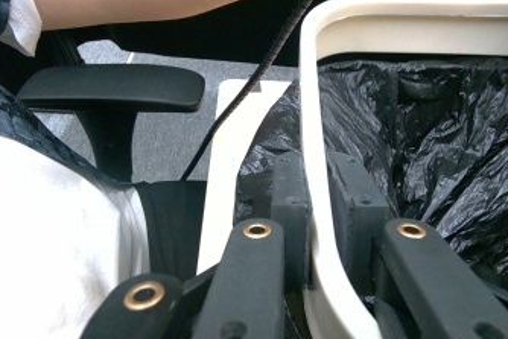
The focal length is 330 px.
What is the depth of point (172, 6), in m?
0.332
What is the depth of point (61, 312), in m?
0.293
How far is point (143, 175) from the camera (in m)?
1.223
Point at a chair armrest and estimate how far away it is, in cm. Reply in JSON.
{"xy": [111, 88], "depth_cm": 48.9}
